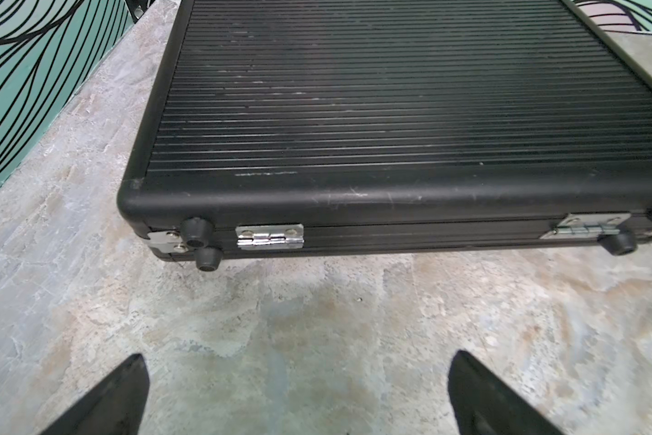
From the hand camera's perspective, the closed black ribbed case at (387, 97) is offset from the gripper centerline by 5.0cm up.
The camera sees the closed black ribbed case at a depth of 17.8cm.
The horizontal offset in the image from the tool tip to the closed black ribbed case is 5.1cm right.
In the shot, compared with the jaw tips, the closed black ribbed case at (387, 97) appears higher.
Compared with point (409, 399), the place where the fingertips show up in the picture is higher.
